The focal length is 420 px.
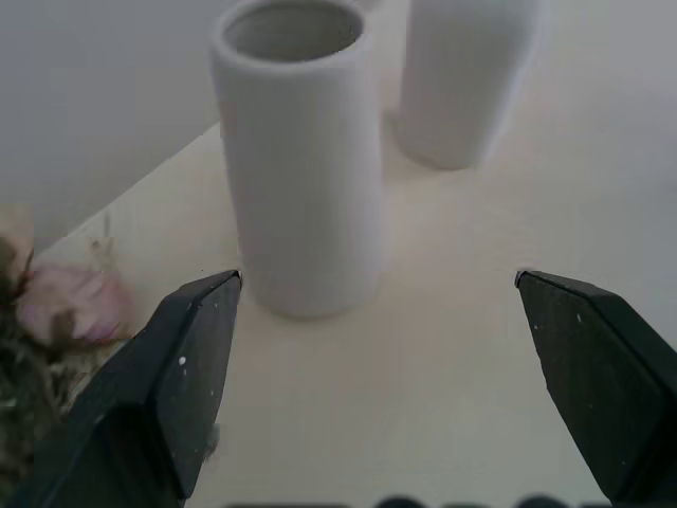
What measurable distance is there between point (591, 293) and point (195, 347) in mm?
73

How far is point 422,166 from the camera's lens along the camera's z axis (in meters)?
0.309

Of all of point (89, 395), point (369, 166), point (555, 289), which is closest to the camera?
point (89, 395)

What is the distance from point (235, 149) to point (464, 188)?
18.6cm

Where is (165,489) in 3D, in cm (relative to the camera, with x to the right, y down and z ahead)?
(-2.8, 3.7, 6.5)

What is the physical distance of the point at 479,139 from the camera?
11.21 inches

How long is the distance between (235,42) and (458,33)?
138mm

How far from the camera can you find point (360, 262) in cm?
22.0

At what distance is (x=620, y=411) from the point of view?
0.217 feet

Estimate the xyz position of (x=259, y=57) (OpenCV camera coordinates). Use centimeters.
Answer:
(-3.1, -7.7, 16.0)

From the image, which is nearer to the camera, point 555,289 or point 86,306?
point 555,289

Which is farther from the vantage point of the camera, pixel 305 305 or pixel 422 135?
pixel 422 135

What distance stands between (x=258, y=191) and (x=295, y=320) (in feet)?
0.307

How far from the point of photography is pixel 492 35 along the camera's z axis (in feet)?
0.743

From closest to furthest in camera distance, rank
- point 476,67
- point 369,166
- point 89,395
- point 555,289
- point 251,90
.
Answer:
point 89,395 → point 555,289 → point 251,90 → point 369,166 → point 476,67

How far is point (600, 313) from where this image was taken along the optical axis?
7.2cm

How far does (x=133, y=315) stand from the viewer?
241 millimetres

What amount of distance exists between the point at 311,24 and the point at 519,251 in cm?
18.3

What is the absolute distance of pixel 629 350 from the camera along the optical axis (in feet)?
0.211

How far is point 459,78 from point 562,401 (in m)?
0.213

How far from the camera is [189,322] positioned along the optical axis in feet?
0.231

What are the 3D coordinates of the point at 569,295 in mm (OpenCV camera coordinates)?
(45, 8, 81)

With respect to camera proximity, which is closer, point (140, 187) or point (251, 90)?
point (251, 90)
